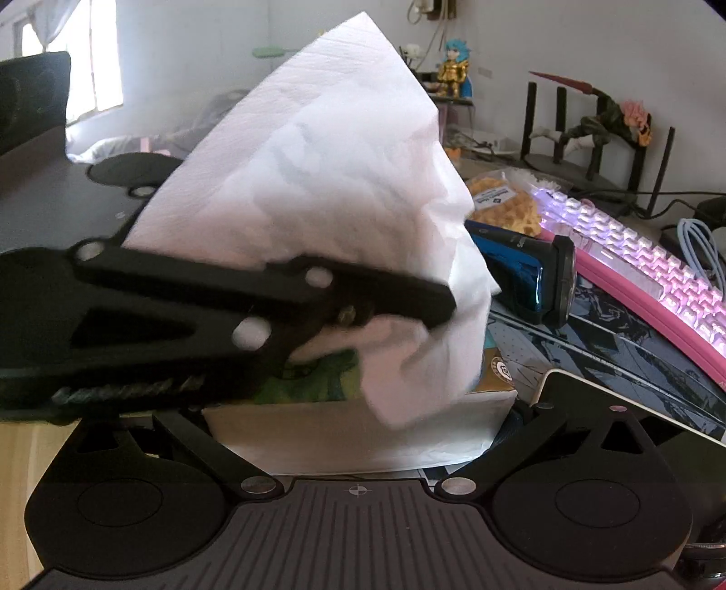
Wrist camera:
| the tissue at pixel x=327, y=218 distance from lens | 0.092 m |
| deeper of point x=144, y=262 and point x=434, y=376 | point x=434, y=376 |
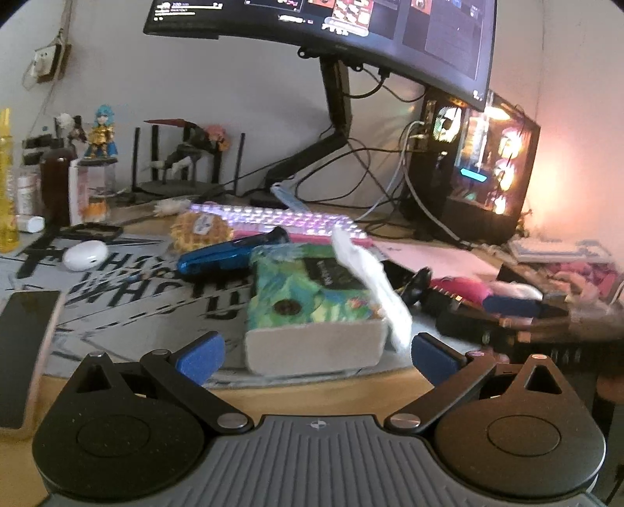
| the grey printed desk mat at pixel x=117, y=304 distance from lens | 0.237 m |
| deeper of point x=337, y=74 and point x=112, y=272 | point x=337, y=74 |
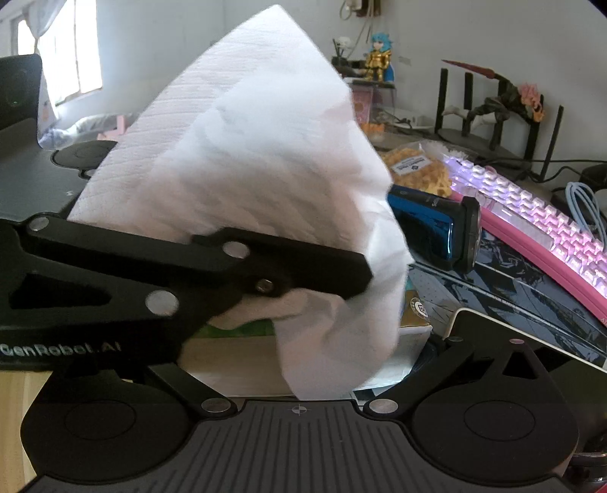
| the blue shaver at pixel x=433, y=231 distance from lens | 0.187 m |
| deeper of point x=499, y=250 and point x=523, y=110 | point x=523, y=110 |
